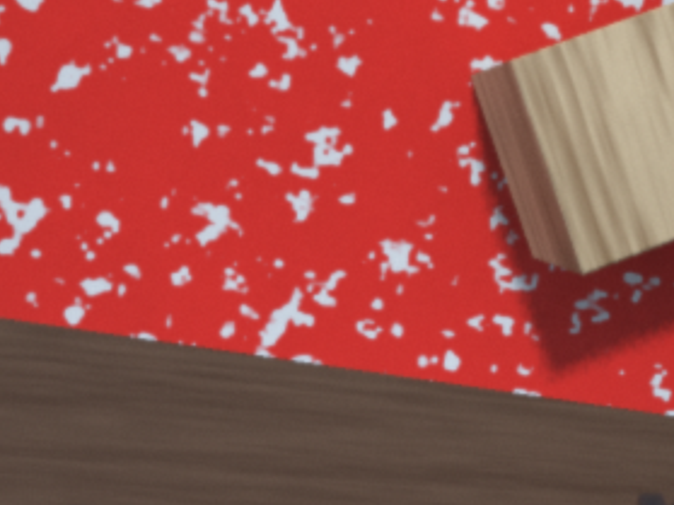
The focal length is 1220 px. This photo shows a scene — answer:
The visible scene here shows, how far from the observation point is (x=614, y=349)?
0.772ft

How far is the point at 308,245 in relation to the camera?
22.9 cm

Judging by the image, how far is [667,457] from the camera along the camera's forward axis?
0.238 meters

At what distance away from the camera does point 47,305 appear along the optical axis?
227 mm

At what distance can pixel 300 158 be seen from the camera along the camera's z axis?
228 millimetres

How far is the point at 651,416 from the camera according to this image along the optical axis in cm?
23.7

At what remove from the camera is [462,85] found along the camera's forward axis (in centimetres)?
22.9

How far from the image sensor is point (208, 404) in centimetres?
23.1

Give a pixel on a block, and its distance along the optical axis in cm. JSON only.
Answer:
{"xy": [629, 134], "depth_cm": 19.5}
